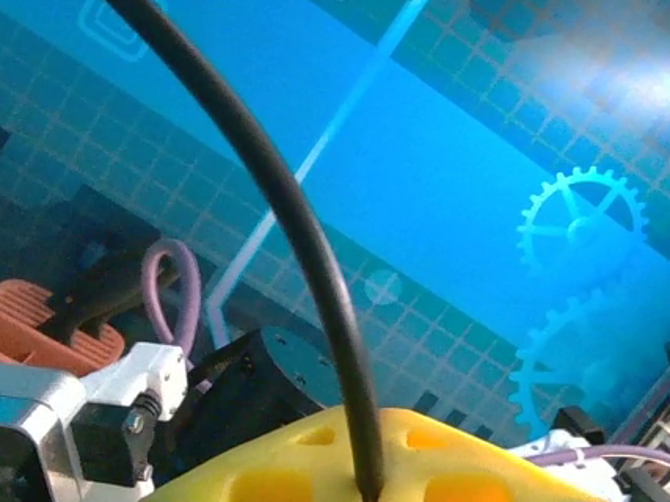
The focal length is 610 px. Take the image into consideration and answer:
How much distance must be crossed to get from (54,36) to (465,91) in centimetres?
43.7

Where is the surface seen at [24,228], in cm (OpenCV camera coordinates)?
(-34.6, -2.6, 69.3)

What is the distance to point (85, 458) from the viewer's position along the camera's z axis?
0.620 ft

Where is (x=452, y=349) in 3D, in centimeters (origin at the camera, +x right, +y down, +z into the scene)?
(14.3, 11.8, 73.8)

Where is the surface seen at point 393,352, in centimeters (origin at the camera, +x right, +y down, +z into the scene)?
(7.1, 12.1, 73.9)

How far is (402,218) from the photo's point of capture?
692 mm

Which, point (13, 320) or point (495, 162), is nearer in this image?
point (13, 320)

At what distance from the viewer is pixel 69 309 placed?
0.586 m

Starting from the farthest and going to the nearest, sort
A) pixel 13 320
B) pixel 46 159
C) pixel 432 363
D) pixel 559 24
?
1. pixel 432 363
2. pixel 46 159
3. pixel 559 24
4. pixel 13 320

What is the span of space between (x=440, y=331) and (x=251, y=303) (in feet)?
0.739

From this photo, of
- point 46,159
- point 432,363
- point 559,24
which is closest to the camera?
point 559,24

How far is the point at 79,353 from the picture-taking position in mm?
578

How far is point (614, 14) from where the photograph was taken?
0.628 m

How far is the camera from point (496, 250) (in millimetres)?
703

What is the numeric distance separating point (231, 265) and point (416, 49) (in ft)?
1.040

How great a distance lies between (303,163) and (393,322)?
215 mm

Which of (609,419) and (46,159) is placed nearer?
(46,159)

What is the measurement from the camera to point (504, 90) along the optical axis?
2.136 feet

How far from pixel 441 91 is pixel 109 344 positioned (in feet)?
1.415

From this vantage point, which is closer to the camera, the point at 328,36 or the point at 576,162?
the point at 328,36

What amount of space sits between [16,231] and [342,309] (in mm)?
722

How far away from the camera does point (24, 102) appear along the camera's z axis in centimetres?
65.4

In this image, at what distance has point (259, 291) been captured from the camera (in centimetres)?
71.6
